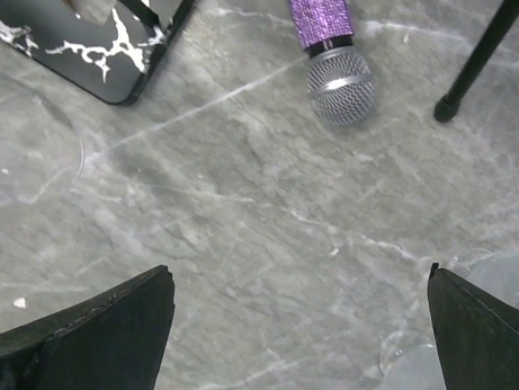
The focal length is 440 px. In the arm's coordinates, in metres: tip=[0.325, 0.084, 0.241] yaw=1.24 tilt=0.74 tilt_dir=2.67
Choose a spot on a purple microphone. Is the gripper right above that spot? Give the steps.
Purple microphone: pixel (341, 86)
Going straight down, the gripper lands at: (278, 204)
Offset right in the picture ≈ 0.044 m
Offset up in the picture ≈ 0.089 m
Picture right, in the arm's axes = (cos(yaw), sin(yaw)) = (cos(1.24), sin(1.24)) = (0.325, 0.946)
Picture up, in the arm's axes = (-sin(yaw), cos(yaw)) = (-0.946, 0.325)
Move = offset right × picture right + offset up × picture up = 0.044 × (0.325, 0.946) + 0.089 × (-0.946, 0.325) = (-0.070, 0.071) m
Target = tip + move = (0.325, 0.084) + (-0.070, 0.071) = (0.255, 0.155) m
Distance to move = √((-0.070)² + 0.071²) = 0.100 m
Lined up (within 0.02 m)? 0.100 ≥ 0.02, so no
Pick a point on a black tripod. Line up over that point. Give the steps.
Black tripod: pixel (503, 16)
Going straight down, the gripper lands at: (278, 204)
Offset right in the picture ≈ 0.130 m
Offset up in the picture ≈ 0.122 m
Picture right, in the arm's axes = (cos(yaw), sin(yaw)) = (cos(1.24), sin(1.24)) = (0.325, 0.946)
Picture up, in the arm's axes = (-sin(yaw), cos(yaw)) = (-0.946, 0.325)
Move = offset right × picture right + offset up × picture up = 0.130 × (0.325, 0.946) + 0.122 × (-0.946, 0.325) = (-0.073, 0.163) m
Target = tip + move = (0.325, 0.084) + (-0.073, 0.163) = (0.252, 0.247) m
Distance to move = √((-0.073)² + 0.163²) = 0.179 m
Lined up before moving (within 0.02 m)? 0.179 ≥ 0.02, so no
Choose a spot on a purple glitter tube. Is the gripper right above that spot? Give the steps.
Purple glitter tube: pixel (321, 16)
Going straight down, the gripper lands at: (278, 204)
Offset right in the picture ≈ 0.031 m
Offset up in the picture ≈ 0.138 m
Picture right, in the arm's axes = (cos(yaw), sin(yaw)) = (cos(1.24), sin(1.24)) = (0.325, 0.946)
Picture up, in the arm's axes = (-sin(yaw), cos(yaw)) = (-0.946, 0.325)
Move = offset right × picture right + offset up × picture up = 0.031 × (0.325, 0.946) + 0.138 × (-0.946, 0.325) = (-0.120, 0.074) m
Target = tip + move = (0.325, 0.084) + (-0.120, 0.074) = (0.205, 0.158) m
Distance to move = √((-0.120)² + 0.074²) = 0.141 m
Lined up (within 0.02 m)? 0.141 ≥ 0.02, so no
